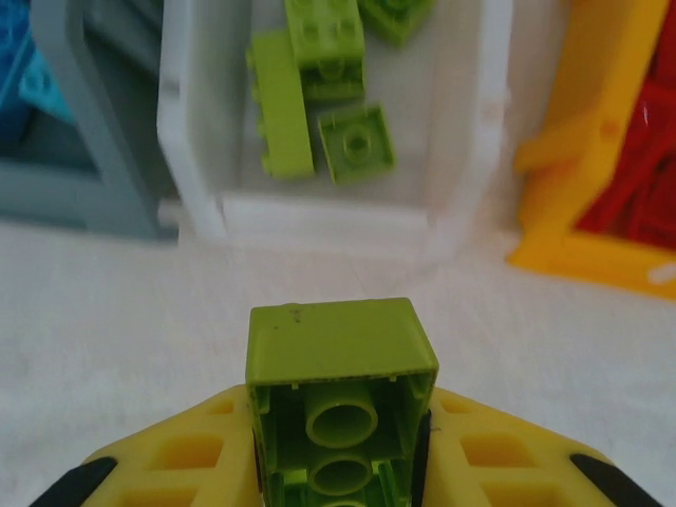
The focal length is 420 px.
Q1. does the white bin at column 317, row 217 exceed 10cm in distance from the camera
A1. Yes.

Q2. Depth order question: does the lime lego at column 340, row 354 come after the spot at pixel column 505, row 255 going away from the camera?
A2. No.

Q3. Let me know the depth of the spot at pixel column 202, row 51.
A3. 15.3cm.

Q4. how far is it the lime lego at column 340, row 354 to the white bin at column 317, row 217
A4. 11.5cm.

